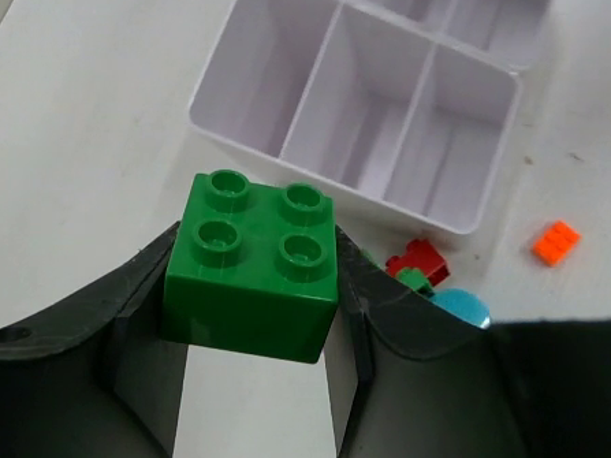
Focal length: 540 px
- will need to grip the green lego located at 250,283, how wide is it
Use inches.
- approx. 1.3 in
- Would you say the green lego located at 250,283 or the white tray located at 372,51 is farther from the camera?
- the white tray
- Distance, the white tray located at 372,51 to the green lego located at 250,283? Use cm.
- approx. 24.8 cm
